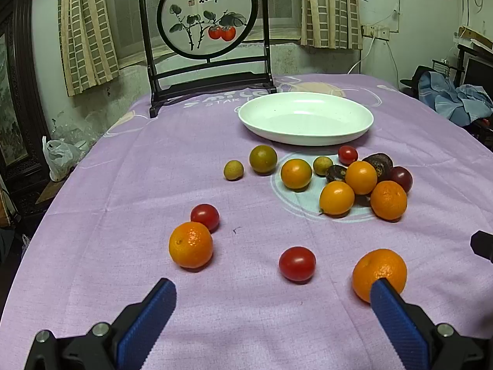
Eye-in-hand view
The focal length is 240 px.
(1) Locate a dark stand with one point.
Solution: (x=208, y=39)
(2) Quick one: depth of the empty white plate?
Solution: 0.457 m
